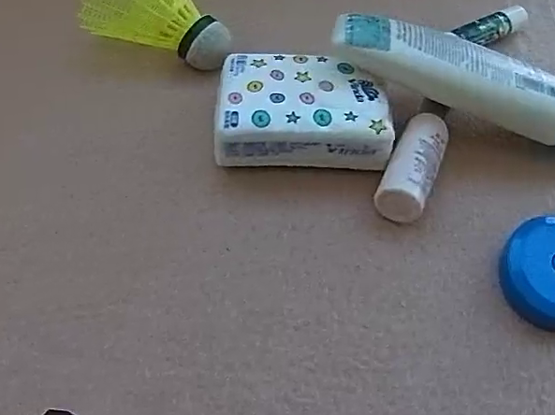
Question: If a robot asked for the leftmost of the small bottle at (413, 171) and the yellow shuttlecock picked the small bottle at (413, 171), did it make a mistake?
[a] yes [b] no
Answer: a

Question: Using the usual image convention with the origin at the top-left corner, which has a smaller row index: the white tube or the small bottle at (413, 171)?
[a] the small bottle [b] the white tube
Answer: b

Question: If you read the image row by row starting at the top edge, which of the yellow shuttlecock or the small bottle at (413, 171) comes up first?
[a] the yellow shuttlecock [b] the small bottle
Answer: a

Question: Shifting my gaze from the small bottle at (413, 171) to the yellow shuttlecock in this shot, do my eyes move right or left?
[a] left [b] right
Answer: a

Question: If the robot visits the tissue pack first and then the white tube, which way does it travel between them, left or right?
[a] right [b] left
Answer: a

